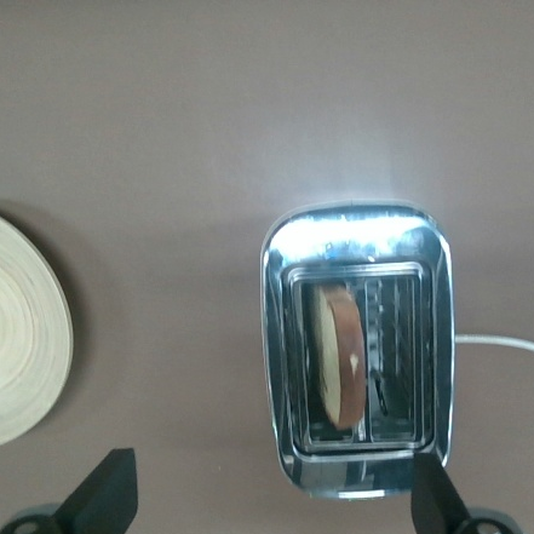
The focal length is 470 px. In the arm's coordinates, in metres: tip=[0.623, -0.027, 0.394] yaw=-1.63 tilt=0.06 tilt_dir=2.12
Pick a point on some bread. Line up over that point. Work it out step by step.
Bread: at (340, 360)
Where the gripper would land: (307, 326)
Offset right in the picture ≈ 0.026 m
Offset up in the picture ≈ -0.012 m
Picture right, in the arm's axes = (cos(yaw), sin(yaw)) = (cos(-1.63), sin(-1.63)) = (-0.059, -0.998)
Picture up, in the arm's axes = (-sin(yaw), cos(yaw)) = (0.998, -0.059)
Move = offset right * picture right + offset up * picture up = 0.026 * (-0.059, -0.998) + (-0.012) * (0.998, -0.059) = (-0.014, -0.025) m
Target = tip + move = (0.623, -0.027) + (-0.014, -0.025) = (0.609, -0.052) m
Length of the move = sqrt((-0.014)^2 + (-0.025)^2) = 0.029 m
Lined up already (within 0.02 m)? 0.029 >= 0.02, so no
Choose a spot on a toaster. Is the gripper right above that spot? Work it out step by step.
Toaster: at (338, 470)
Where the gripper would land: (307, 326)
Offset right in the picture ≈ 0.024 m
Offset up in the picture ≈ -0.124 m
Picture right, in the arm's axes = (cos(yaw), sin(yaw)) = (cos(-1.63), sin(-1.63)) = (-0.059, -0.998)
Picture up, in the arm's axes = (-sin(yaw), cos(yaw)) = (0.998, -0.059)
Move = offset right * picture right + offset up * picture up = 0.024 * (-0.059, -0.998) + (-0.124) * (0.998, -0.059) = (-0.125, -0.017) m
Target = tip + move = (0.623, -0.027) + (-0.125, -0.017) = (0.498, -0.044) m
Length of the move = sqrt((-0.125)^2 + (-0.017)^2) = 0.126 m
Lined up (within 0.02 m)? 0.126 >= 0.02, so no
